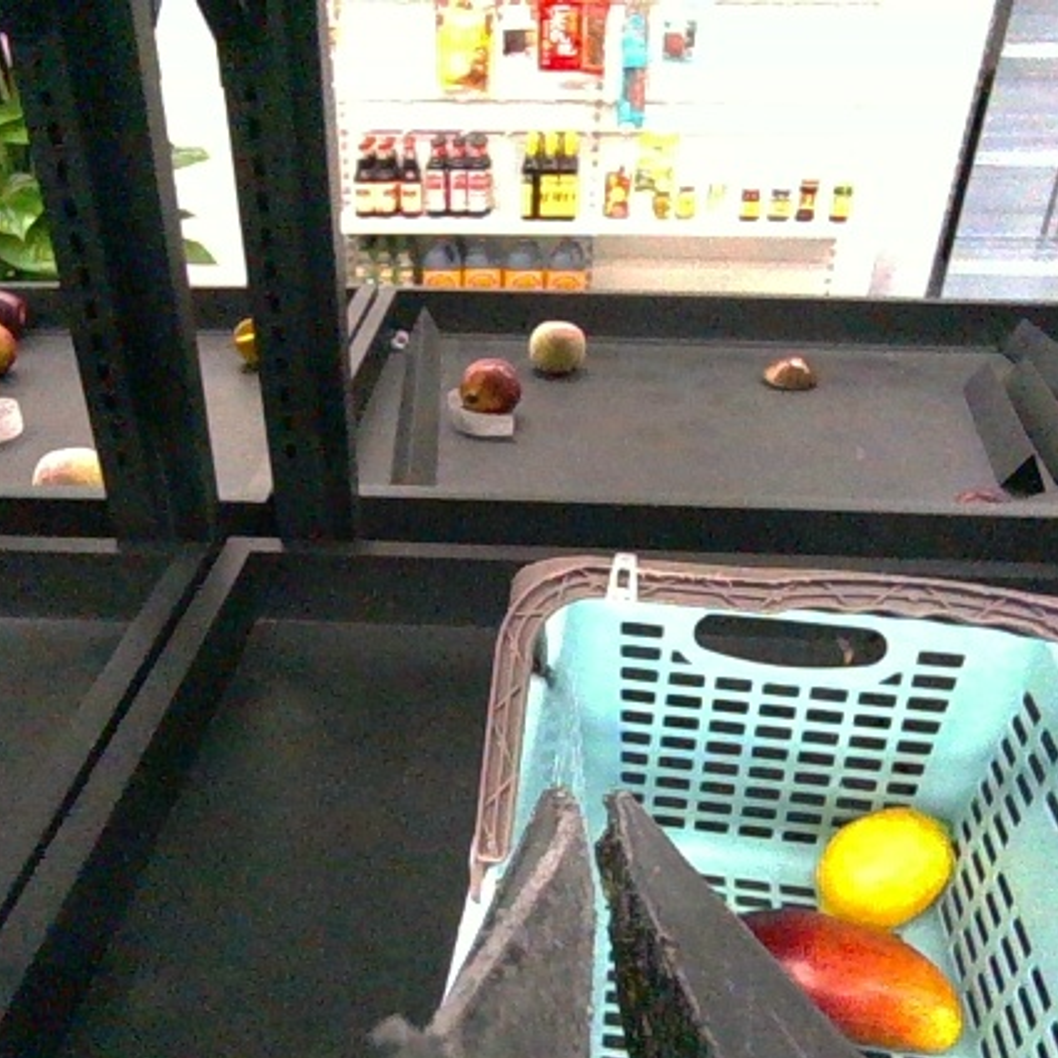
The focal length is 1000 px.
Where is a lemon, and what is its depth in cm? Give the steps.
Position in the image: (884, 867)
Endpoints: (817, 867), (954, 867)
Size in pixels = 954 - 817 = 137 px
Actual size ≈ 7.5 cm
Depth = focal length * actual size / size in pixels = 1000 * 7.5 / 137 = 54.7 cm
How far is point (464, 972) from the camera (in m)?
0.075
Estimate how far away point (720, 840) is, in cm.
62.7
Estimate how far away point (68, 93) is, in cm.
68.1
